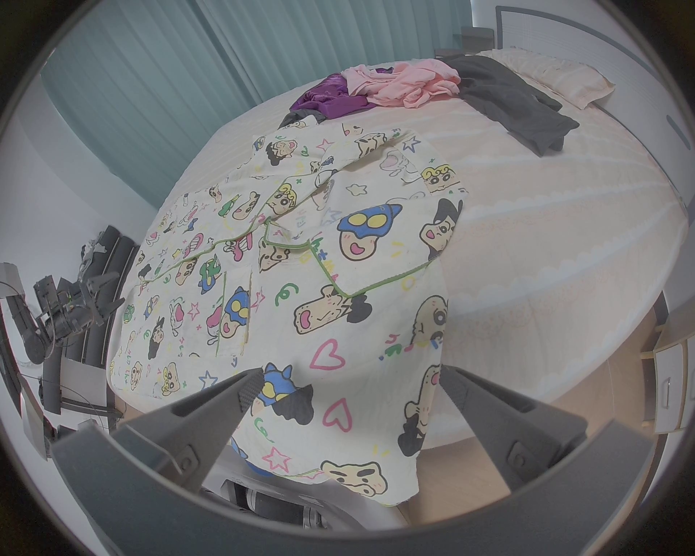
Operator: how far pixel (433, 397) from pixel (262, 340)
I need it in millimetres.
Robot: 131 mm
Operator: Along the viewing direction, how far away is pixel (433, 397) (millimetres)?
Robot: 99 mm
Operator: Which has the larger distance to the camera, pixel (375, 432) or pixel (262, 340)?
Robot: Pixel (262, 340)
